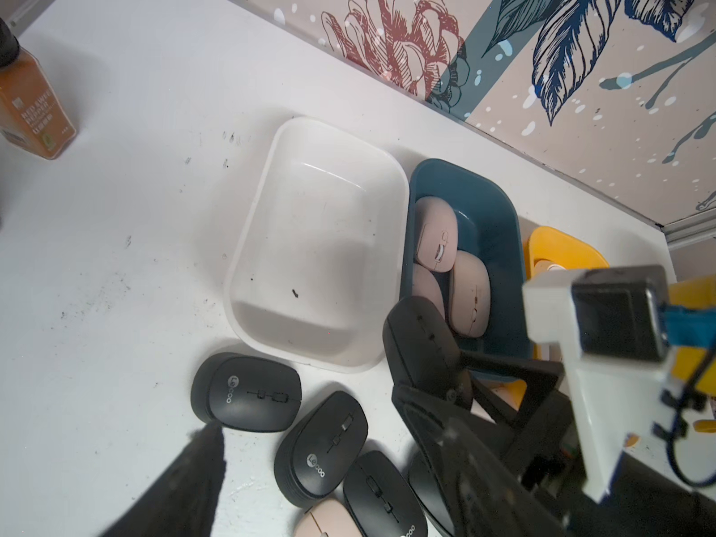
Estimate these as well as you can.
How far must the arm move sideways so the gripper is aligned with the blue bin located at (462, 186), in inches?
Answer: right 7.1 inches
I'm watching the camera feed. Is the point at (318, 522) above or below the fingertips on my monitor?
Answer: below
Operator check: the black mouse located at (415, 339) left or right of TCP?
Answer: right
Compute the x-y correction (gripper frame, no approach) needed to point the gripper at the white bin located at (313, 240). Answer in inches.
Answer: left 0.8 inches, down 2.1 inches
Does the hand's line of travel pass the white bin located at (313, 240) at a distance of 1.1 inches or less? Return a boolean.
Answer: false
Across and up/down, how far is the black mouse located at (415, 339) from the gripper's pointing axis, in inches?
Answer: right 2.3 inches, down 2.0 inches
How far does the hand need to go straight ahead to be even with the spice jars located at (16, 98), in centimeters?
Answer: approx. 20.2 centimeters
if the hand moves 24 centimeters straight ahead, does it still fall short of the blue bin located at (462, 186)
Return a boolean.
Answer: true
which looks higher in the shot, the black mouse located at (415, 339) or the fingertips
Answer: the black mouse located at (415, 339)
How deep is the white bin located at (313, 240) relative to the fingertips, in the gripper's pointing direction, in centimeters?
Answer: approx. 27.0 centimeters
